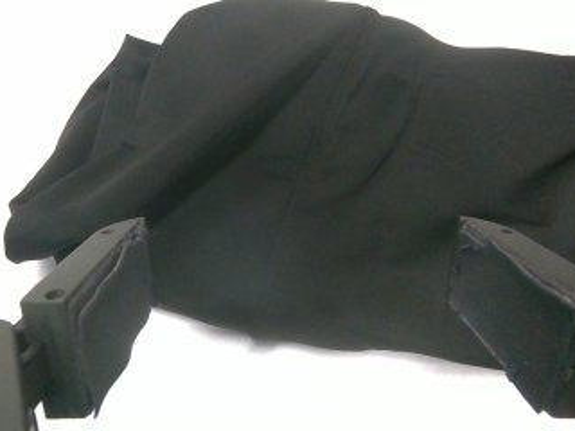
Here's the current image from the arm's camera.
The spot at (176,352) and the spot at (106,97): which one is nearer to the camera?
the spot at (176,352)
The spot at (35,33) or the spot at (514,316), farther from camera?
the spot at (35,33)
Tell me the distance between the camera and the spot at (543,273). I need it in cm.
about 7.6 centimetres
